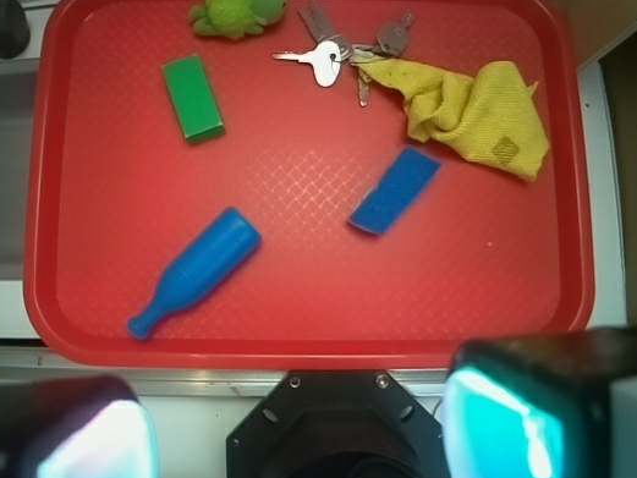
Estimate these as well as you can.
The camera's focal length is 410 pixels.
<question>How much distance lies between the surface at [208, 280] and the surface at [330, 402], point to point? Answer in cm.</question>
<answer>~11.6 centimetres</answer>
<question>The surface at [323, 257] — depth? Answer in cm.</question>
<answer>~29.4 centimetres</answer>
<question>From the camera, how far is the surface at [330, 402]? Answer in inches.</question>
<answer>~10.5 inches</answer>
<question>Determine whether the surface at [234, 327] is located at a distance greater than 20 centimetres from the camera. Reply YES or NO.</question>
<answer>YES</answer>
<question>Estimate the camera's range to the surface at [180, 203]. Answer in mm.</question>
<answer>~293 millimetres</answer>
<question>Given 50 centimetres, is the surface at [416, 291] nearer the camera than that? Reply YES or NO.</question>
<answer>YES</answer>
